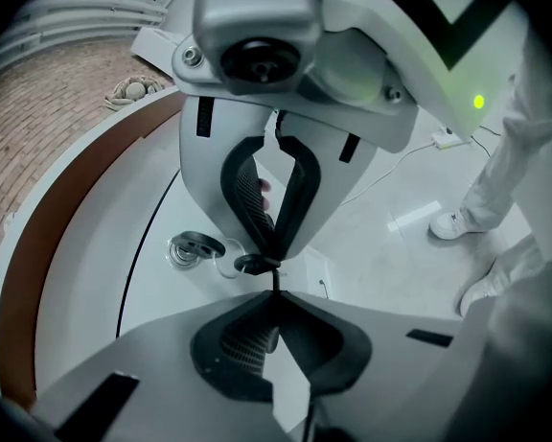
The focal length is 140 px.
What's the camera's distance to the spot at pixel (216, 154)?
77 mm.
How far apart are the spot at pixel (251, 208) and the spot at pixel (216, 154) in real space, point to point?
45 mm.
distance from camera to the spot at pixel (317, 164)?
79 mm.
How far off is the spot at pixel (347, 185) from whoever took this picture?
86 mm.
how far apart the spot at pixel (307, 222) and the spot at pixel (232, 212)
53 mm.
Which is closest to the camera between the spot at pixel (251, 208) and the spot at pixel (263, 120)?
The spot at pixel (263, 120).
distance camera the spot at pixel (232, 212)
98 mm.
